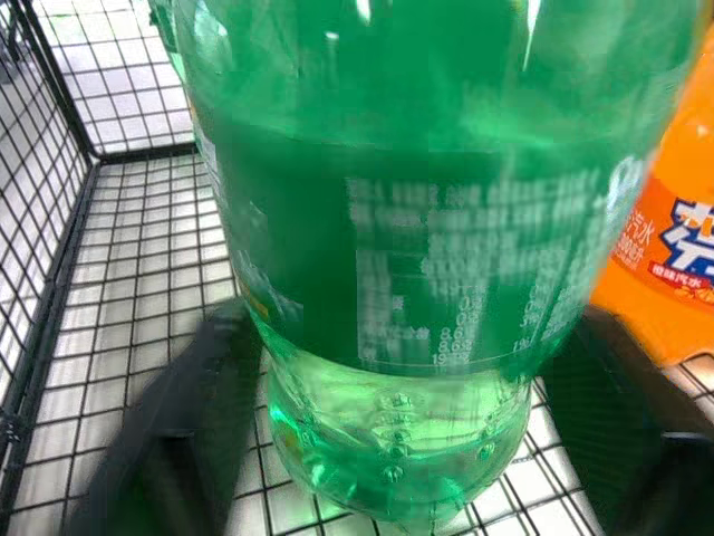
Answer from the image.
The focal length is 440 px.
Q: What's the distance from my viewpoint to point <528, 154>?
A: 4.7 centimetres
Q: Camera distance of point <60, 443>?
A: 15.1 centimetres
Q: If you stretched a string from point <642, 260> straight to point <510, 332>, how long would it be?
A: 9.3 centimetres
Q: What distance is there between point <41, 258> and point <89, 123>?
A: 12.0 centimetres
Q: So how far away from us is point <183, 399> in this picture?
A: 6.3 centimetres
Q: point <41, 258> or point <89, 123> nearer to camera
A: point <41, 258>
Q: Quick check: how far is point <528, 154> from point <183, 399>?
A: 5.5 centimetres
